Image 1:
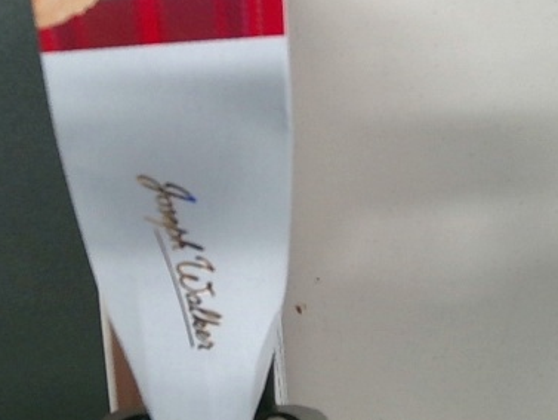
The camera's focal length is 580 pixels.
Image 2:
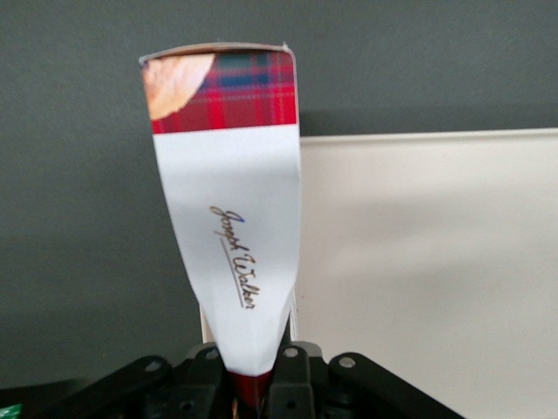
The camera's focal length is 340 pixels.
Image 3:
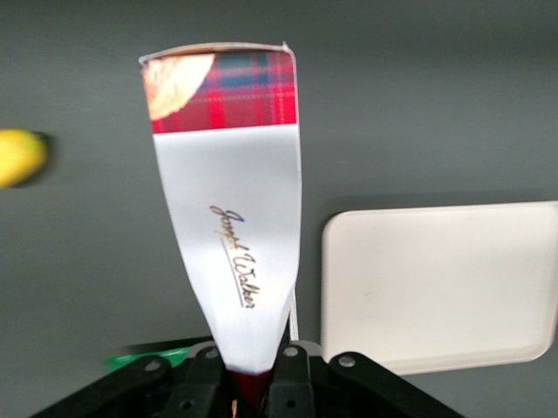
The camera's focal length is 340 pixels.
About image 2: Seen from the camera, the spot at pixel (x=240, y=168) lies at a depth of 9.7 cm.
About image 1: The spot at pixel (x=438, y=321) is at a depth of 20.8 cm.
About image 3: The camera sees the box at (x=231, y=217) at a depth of 9.5 cm.
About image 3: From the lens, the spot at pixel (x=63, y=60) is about 37.8 cm away.
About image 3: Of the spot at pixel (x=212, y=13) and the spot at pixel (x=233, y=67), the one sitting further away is the spot at pixel (x=212, y=13).
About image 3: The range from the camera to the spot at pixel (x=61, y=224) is 41.9 cm.
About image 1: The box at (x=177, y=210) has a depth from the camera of 9.5 cm.
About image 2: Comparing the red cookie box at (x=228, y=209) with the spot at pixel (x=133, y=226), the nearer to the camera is the red cookie box at (x=228, y=209).
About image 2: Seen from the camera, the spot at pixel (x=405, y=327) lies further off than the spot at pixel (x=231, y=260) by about 16.5 cm.
